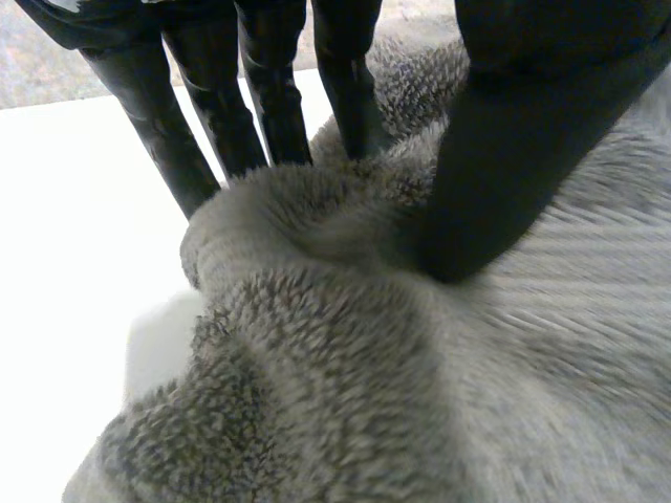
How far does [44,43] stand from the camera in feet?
1.835

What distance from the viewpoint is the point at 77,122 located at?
51.0cm
